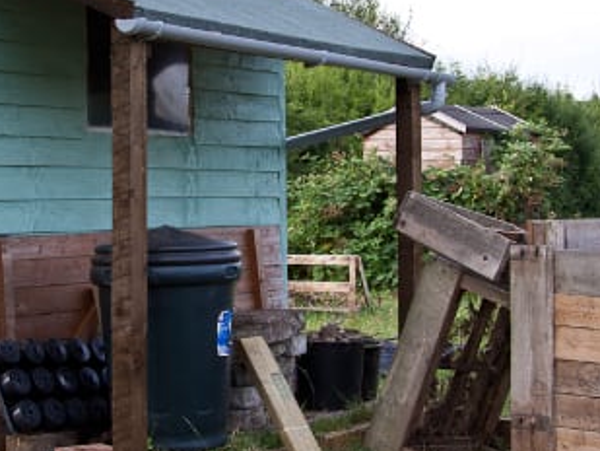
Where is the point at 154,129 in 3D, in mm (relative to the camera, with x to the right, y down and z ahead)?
(-874, -577, 7905)

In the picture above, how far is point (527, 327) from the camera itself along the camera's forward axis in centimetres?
656

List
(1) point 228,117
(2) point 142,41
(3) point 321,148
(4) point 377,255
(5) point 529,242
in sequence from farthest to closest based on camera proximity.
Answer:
(3) point 321,148, (4) point 377,255, (1) point 228,117, (5) point 529,242, (2) point 142,41

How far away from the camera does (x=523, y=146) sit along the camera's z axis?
17.7m

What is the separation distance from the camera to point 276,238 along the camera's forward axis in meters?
8.96

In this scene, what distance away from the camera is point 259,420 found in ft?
24.4

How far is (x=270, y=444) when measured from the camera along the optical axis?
279 inches

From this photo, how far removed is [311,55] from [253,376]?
1.76 meters

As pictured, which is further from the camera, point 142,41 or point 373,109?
point 373,109

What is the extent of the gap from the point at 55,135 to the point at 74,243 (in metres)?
0.61

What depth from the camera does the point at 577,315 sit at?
6.40m

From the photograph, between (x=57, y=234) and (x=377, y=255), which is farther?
(x=377, y=255)

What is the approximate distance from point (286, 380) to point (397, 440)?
0.85 meters

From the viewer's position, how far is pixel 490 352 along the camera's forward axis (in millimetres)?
7338

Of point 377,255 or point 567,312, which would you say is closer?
point 567,312

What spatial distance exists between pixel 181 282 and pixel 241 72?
246cm

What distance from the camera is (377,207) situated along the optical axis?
18014 millimetres

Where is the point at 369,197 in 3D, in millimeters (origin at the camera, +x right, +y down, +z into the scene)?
(934, -380, 17858)

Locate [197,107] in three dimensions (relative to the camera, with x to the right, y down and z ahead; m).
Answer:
(-0.64, -0.74, 8.25)

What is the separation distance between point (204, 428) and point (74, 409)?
0.67m

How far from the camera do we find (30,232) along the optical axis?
697cm

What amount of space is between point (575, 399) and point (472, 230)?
101cm

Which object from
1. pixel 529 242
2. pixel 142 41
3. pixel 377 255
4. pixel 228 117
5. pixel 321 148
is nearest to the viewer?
pixel 142 41
